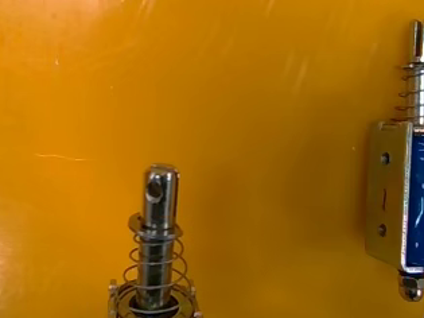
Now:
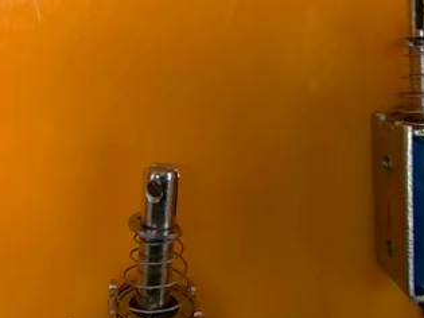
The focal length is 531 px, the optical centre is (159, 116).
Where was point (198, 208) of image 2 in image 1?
[261, 243]
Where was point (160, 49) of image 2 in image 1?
[243, 127]
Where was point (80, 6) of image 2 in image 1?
[187, 94]
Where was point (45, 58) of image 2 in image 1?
[158, 129]
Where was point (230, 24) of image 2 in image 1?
[295, 112]
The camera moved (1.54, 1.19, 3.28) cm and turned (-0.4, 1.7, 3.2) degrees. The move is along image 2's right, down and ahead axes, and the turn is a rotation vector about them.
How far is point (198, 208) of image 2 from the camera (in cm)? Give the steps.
Match in image 1: (261, 243)
Lens distortion: small
With the camera's turn undone = (261, 243) rotated by (0.4, -1.7, -3.2) degrees = (251, 233)
Parallax in x = 251 − 198 = 53 px
Pixels from centre = 251 − 159 = 92 px
Depth = (focal length × move right − pixels from centre × move ahead) / parallax = (531 × 1.54 − 92 × 3.28) / 53 = (817.74 − 301.76) / 53 = 515.98 / 53 = 9.7 cm
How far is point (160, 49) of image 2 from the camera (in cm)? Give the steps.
Match in image 1: (243, 127)
Lens distortion: small
With the camera's turn undone = (243, 127) rotated by (0.4, -1.7, -3.2) degrees = (227, 119)
Parallax in y = 119 − 49 = 70 px
Pixels from centre = 119 − 116 = 3 px
Depth = (focal length × move down − pixels from centre × move ahead) / parallax = (531 × 1.19 − 3 × 3.28) / 70 = (631.89 − 9.84) / 70 = 622.05 / 70 = 8.9 cm
